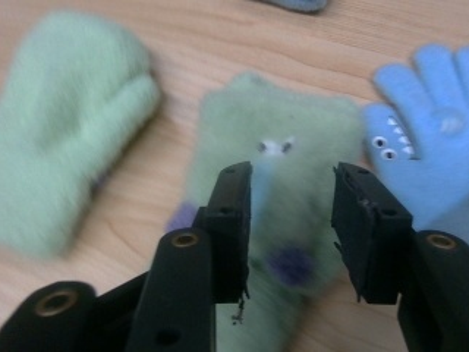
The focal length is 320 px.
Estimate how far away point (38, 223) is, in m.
0.125
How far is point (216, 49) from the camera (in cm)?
17.5
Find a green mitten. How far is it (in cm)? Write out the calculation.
Pixel: (79, 99)
Opposite edges: (3, 244), (113, 24)
Apparent size = √((113 - 3)² + (244 - 24)²) = 246 px
True size ≈ 10.6 cm
Distance = focal length × true size / apparent size = 320 × 10.6 / 246 = 13.8 cm
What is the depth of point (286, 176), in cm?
11.9
